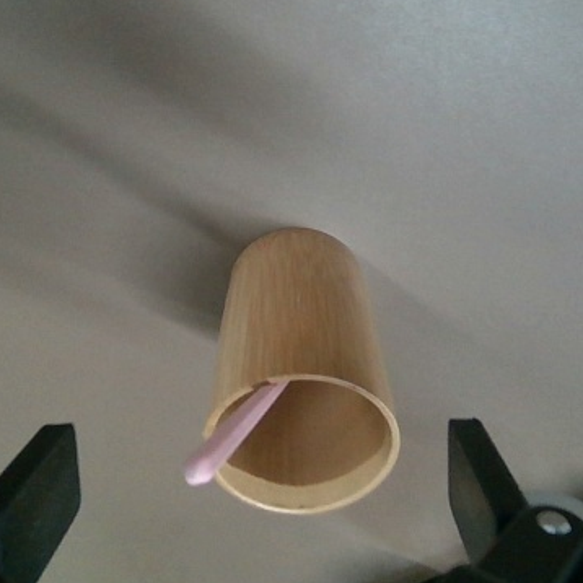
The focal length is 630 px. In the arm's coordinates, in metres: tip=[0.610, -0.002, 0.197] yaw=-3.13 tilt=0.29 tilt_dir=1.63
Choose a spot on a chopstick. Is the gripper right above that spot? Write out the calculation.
Chopstick: pixel (233, 433)
Where the gripper would land: (277, 169)
Error right in the picture ≈ -0.011 m
Error up in the picture ≈ -0.023 m
Picture right, in the arm's axes = (cos(yaw), sin(yaw)) = (cos(-3.13), sin(-3.13)) = (-1.000, -0.012)
Picture up, in the arm's axes = (-sin(yaw), cos(yaw)) = (0.012, -1.000)
Move = error right × picture right + error up × picture up = -0.011 × (-1.000, -0.012) + (-0.023) × (0.012, -1.000) = (0.011, 0.023) m
New position = tip + move = (0.610, -0.002) + (0.011, 0.023) = (0.621, 0.021) m
Distance to move = √(0.011² + 0.023²) = 0.025 m
Lined up (within 0.02 m)? 0.025 ≥ 0.02, so no
